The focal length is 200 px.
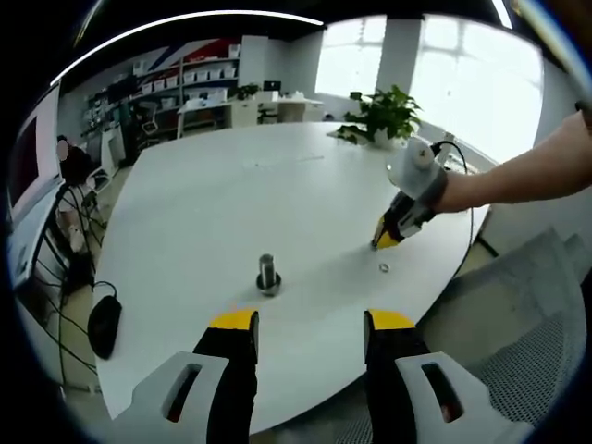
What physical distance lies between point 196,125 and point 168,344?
511.6cm

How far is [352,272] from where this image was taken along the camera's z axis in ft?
1.050

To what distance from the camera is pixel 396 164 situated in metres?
0.237

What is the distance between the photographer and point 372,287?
300 mm

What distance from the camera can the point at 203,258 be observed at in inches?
11.95

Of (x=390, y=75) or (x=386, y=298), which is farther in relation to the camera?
(x=390, y=75)

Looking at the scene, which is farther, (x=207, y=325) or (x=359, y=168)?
(x=359, y=168)

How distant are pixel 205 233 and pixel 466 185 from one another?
460 millimetres

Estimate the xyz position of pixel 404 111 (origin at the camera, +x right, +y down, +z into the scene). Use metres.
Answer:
(0.507, -0.598, 0.811)

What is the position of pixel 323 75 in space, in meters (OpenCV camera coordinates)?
(0.335, -3.309, 3.393)

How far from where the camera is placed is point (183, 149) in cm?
70.2

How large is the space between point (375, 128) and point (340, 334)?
0.900 metres

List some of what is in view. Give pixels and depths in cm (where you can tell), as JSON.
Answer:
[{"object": "black mouse", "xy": [103, 326]}, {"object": "white table", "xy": [231, 194], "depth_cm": 45.8}, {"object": "potted plant", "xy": [384, 116], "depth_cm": 80.2}, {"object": "mesh chair", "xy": [527, 370]}, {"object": "threaded stud", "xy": [268, 273], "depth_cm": 24.6}, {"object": "ring", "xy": [384, 268]}]

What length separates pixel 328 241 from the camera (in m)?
0.371

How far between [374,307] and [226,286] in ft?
0.752

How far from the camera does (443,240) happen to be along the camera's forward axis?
41.2 cm

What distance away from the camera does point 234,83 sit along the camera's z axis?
12.938 ft
